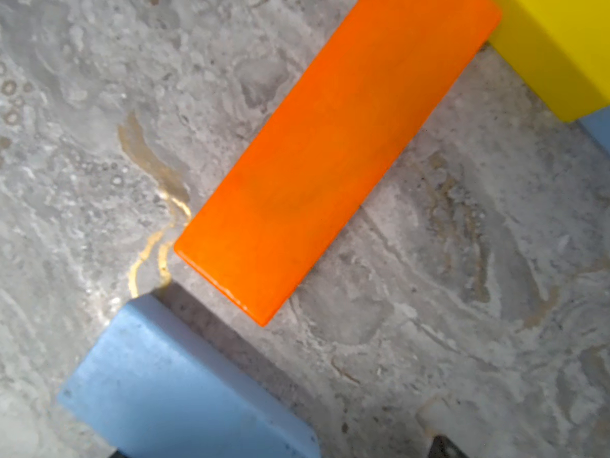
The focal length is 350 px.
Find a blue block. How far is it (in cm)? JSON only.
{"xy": [167, 400], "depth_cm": 8.3}
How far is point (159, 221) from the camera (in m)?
0.094
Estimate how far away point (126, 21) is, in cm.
9.0
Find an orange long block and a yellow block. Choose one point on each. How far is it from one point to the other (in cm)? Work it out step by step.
Orange long block: at (420, 22), depth ≈ 8.1 cm
Yellow block: at (591, 18), depth ≈ 8.0 cm
Offset across the image ≈ 4.0 cm
Depth offset = 8.1 - 8.0 = 0.1 cm
Straight-line distance = sqrt(offset across the image^2 + depth offset^2) = sqrt(4.0^2 + 0.1^2) = 4.0 cm
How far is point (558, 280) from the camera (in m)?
0.099
